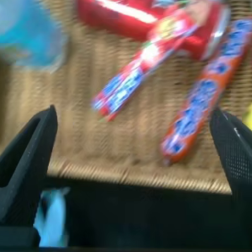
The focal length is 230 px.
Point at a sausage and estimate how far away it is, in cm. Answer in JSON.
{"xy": [206, 100], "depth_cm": 22.9}
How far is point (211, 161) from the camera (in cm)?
25.0
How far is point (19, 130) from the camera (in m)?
0.277
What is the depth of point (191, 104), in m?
0.230
